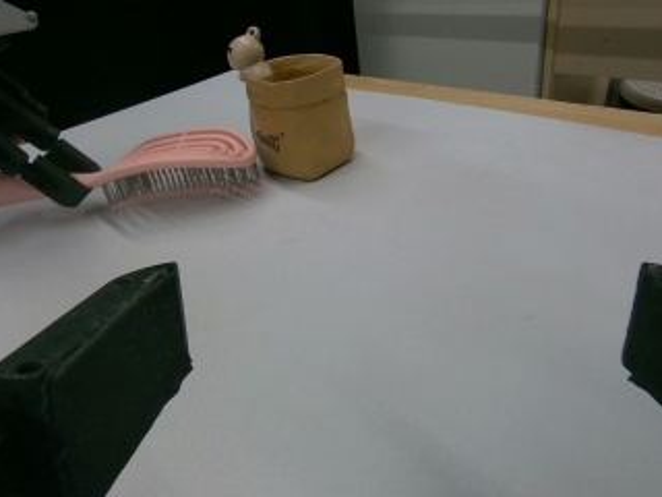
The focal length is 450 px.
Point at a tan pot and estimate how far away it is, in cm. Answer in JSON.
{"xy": [298, 100], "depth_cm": 31.0}
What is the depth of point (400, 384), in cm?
18.6
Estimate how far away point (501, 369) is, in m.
0.184
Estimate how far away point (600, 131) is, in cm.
35.1
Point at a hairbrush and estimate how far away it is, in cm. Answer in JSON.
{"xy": [185, 162], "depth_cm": 31.6}
